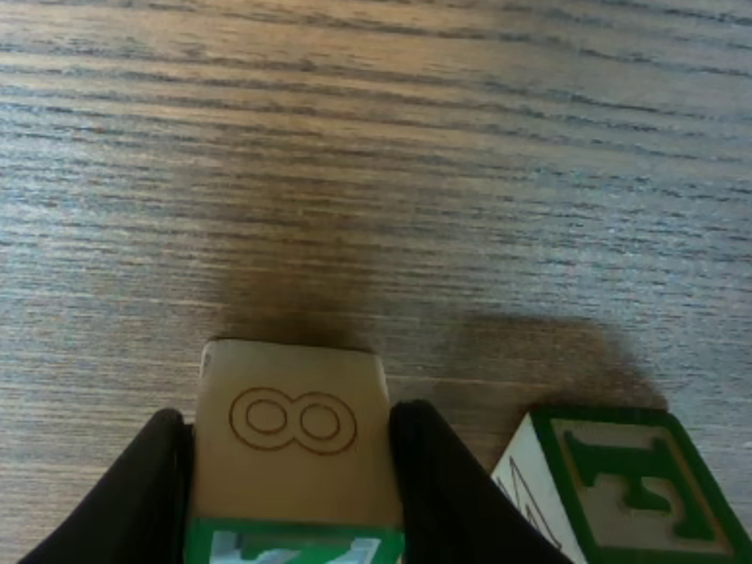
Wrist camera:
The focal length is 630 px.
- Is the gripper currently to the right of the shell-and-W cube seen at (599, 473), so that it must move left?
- no
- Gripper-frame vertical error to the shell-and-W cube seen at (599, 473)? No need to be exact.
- down by 13 mm
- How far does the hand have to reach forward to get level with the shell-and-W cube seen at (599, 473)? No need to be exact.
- 5 mm
